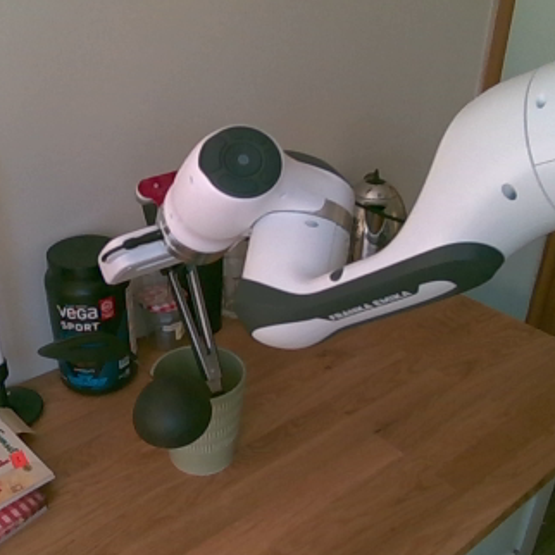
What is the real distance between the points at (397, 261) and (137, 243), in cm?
29.3
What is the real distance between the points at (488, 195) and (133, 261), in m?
0.376
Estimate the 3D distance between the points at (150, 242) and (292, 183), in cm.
18.2
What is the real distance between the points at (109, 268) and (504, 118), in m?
0.432
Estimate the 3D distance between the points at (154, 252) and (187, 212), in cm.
11.9
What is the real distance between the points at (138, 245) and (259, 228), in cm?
14.2
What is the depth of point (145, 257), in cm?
73.0
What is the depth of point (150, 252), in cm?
73.1
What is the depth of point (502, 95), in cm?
46.1
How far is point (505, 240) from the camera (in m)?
0.484
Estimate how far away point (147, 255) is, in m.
0.730
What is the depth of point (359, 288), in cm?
54.4
